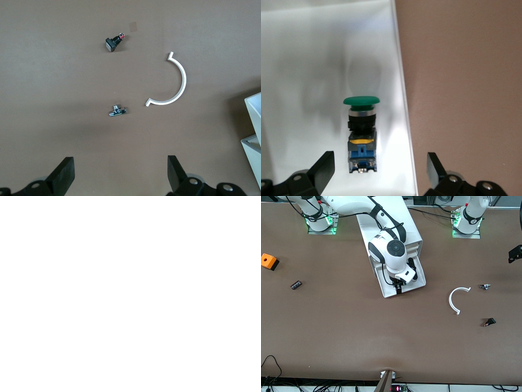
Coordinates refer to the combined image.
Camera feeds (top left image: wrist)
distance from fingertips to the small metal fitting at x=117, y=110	15.0 in
